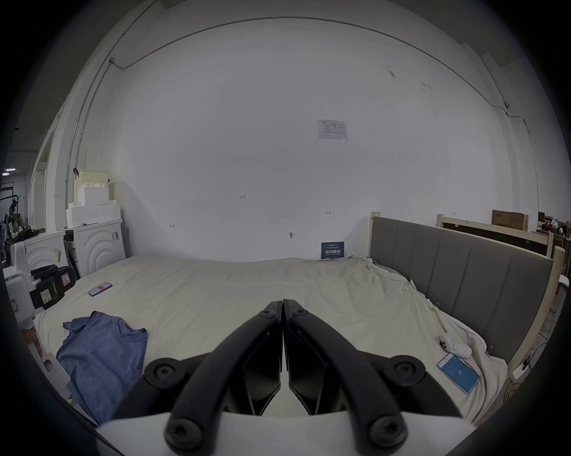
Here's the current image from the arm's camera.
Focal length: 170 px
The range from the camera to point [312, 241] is 122.3 centimetres.
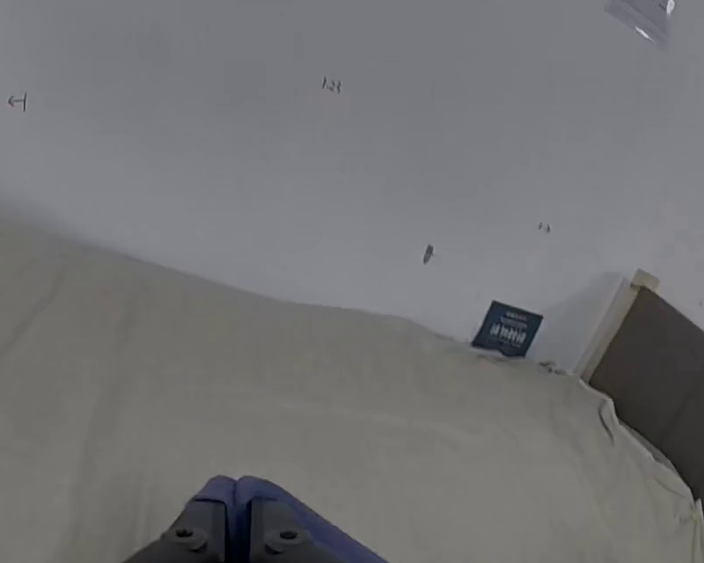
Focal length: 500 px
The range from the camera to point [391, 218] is 112.3 centimetres.
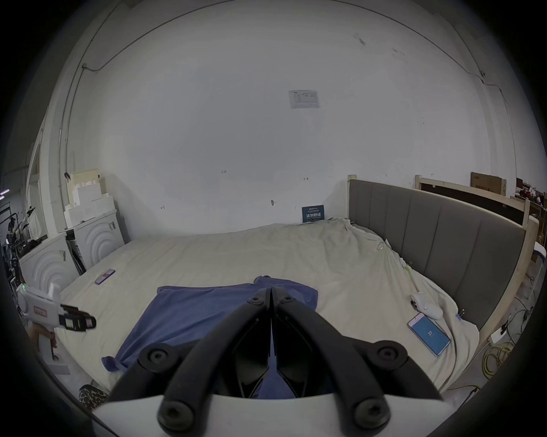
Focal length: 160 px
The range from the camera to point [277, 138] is 110.1 centimetres.
